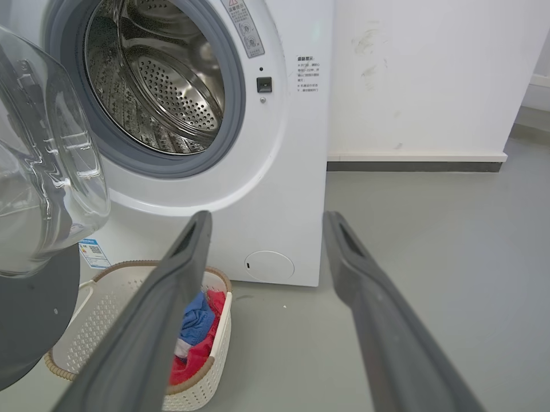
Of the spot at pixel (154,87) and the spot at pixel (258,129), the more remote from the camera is the spot at pixel (154,87).
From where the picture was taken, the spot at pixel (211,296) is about 58.0cm away.
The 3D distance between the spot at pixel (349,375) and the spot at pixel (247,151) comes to 46.5cm.
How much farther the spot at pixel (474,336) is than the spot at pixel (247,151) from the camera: 9.8cm.
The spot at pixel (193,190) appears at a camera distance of 56.1cm.
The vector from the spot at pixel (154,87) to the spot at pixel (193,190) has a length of 44.9cm.
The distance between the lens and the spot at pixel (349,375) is 54.8cm.
